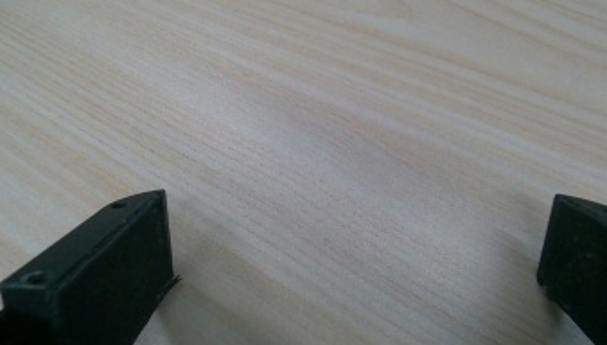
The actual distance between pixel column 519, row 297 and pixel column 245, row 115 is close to 0.091 m.
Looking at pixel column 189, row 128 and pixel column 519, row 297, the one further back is pixel column 189, row 128.
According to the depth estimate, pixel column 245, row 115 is 0.122 m from the camera.
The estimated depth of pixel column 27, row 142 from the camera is 0.121 m.
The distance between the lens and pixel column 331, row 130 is 0.118 m.
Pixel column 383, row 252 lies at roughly 0.101 m from the camera.
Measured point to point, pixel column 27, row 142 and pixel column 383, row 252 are 0.111 m apart.
